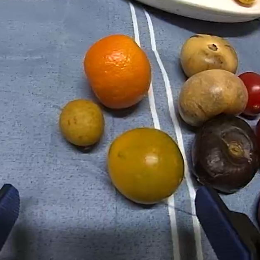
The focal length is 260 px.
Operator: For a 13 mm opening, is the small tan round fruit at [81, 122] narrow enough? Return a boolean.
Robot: False
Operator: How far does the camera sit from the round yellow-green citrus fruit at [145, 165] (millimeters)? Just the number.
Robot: 112
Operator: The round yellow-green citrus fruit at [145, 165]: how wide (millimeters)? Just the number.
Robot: 36
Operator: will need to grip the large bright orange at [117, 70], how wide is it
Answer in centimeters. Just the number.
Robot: 3.8
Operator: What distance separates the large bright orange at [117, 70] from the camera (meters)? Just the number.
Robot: 0.142
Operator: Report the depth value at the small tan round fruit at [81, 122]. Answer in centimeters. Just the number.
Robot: 13.7
